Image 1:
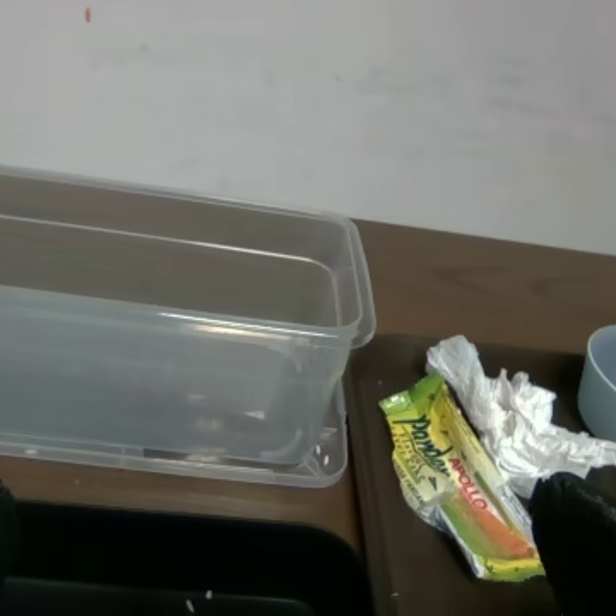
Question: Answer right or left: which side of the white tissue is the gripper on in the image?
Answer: left

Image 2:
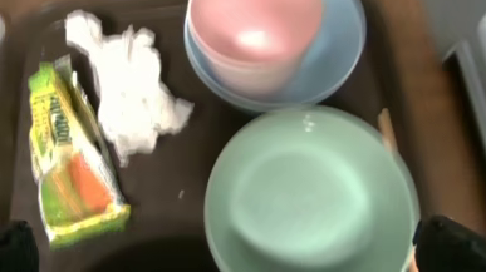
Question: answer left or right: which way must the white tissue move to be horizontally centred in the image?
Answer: right

